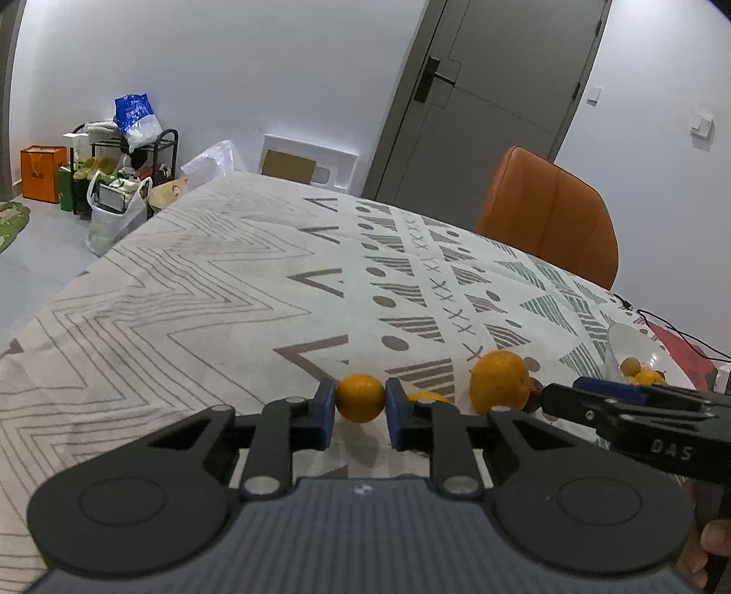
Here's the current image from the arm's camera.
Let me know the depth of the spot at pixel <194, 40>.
The depth is 110.3 centimeters.

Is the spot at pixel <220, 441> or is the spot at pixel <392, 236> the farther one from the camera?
The spot at pixel <392, 236>, I'd say.

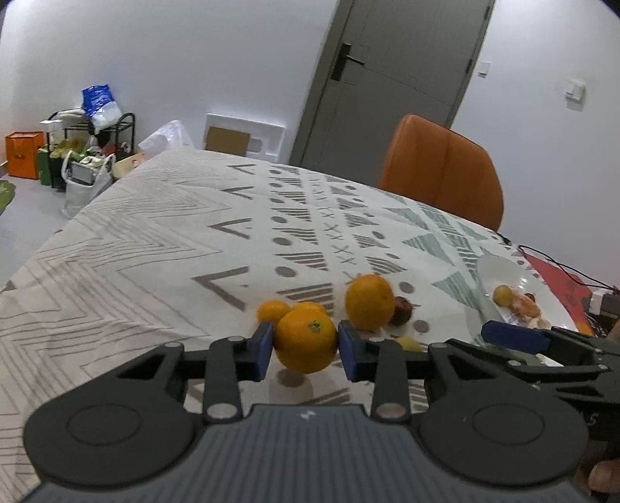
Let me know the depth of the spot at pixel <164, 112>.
The depth is 137.8 centimeters.

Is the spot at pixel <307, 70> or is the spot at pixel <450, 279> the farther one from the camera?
The spot at pixel <307, 70>, I'd say.

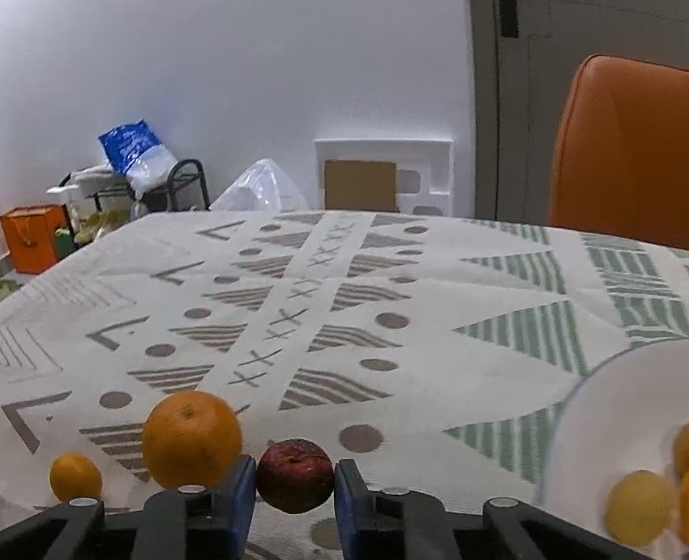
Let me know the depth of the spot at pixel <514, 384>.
The depth is 22.8 centimeters.

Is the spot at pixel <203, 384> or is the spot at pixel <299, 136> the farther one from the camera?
The spot at pixel <299, 136>, I'd say.

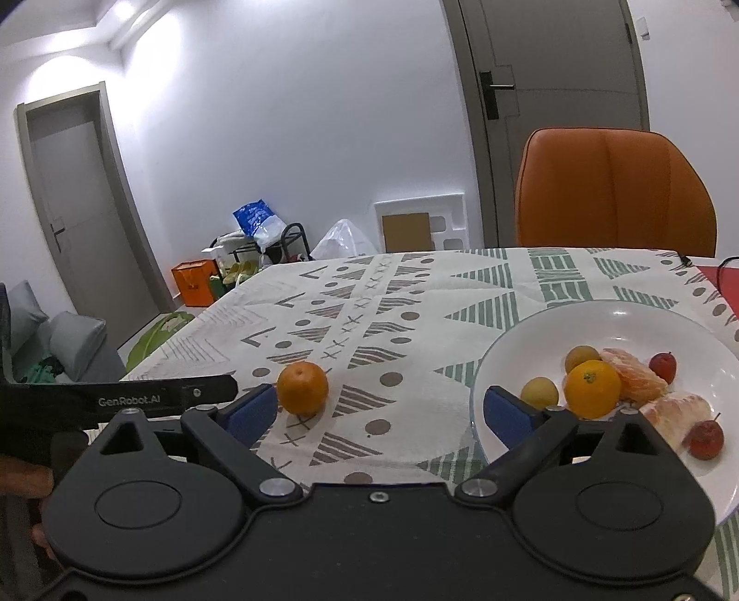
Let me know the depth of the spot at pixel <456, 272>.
The depth is 41.7 centimeters.

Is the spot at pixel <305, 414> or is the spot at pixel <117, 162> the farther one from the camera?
The spot at pixel <117, 162>, I'd say.

